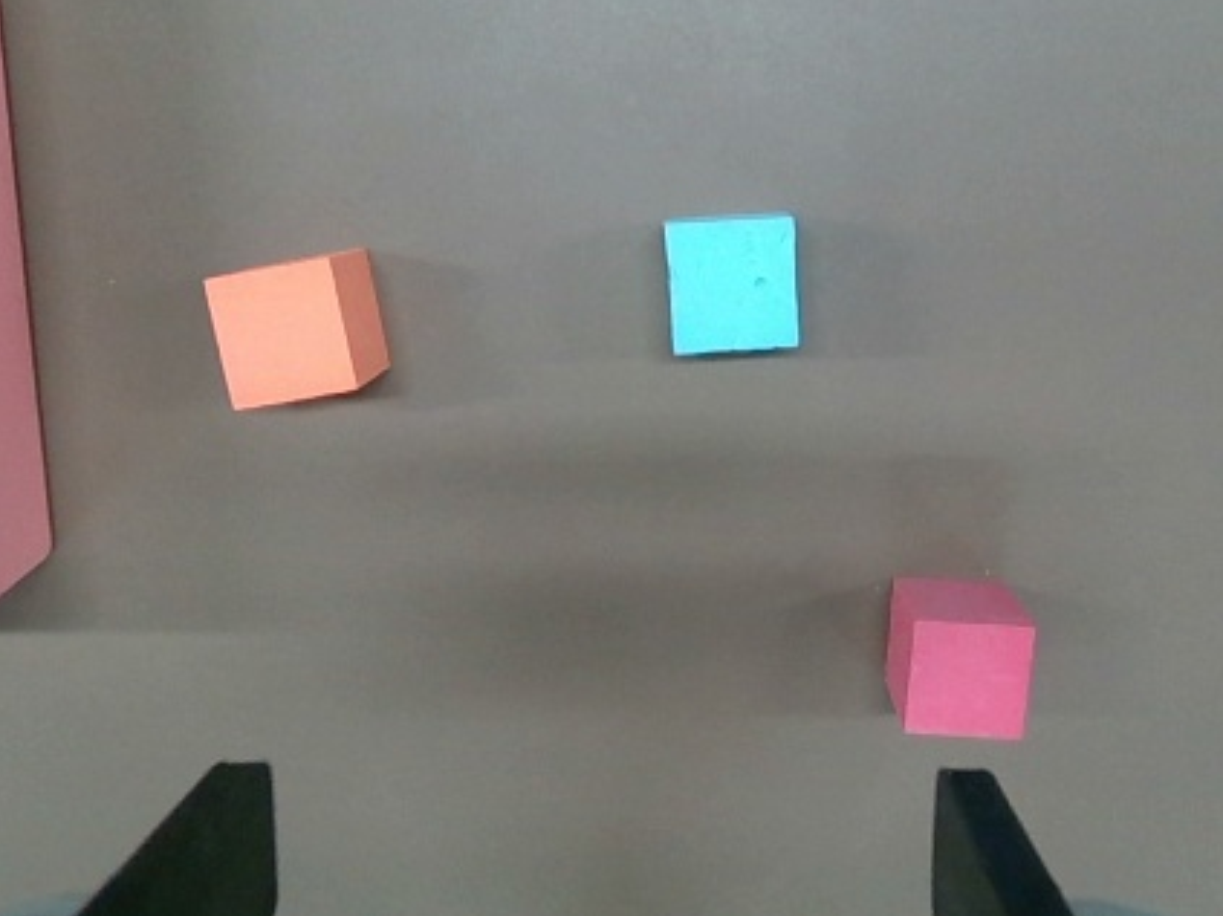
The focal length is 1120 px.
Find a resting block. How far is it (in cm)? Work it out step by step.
Location: (964, 634)
Edge pixels: (957, 734), (963, 581)
Apparent size = sqrt((963 - 957)**2 + (734 - 581)**2) = 153 px
True size ~ 7.5 cm
Distance from the camera = focal length * true size / apparent size = 1120 * 7.5 / 153 = 54.9 cm
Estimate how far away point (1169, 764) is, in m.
0.605
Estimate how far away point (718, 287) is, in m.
0.505
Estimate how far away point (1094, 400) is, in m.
0.571
